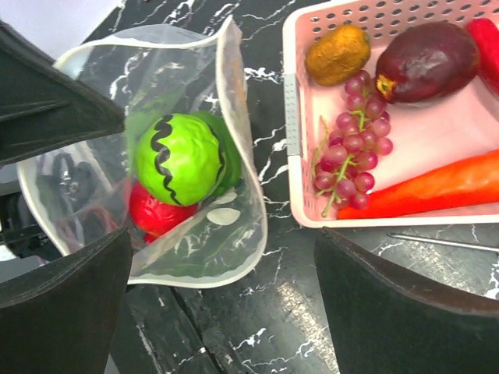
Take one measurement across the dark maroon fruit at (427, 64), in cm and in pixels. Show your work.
True size ≈ 6.6 cm
Edges: (413, 26), (439, 97)
Size in the image = sqrt((439 - 413)^2 + (97 - 26)^2) = 76 px
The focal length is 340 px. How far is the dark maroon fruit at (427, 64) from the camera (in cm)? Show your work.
Depth = focal length * true size / size in the image = 340 * 6.6 / 76 = 29.5 cm
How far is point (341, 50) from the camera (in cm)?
32.2
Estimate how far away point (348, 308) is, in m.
0.108
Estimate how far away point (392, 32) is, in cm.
34.4
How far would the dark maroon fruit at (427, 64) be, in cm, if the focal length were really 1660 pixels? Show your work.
Depth = focal length * true size / size in the image = 1660 * 6.6 / 76 = 144.2 cm
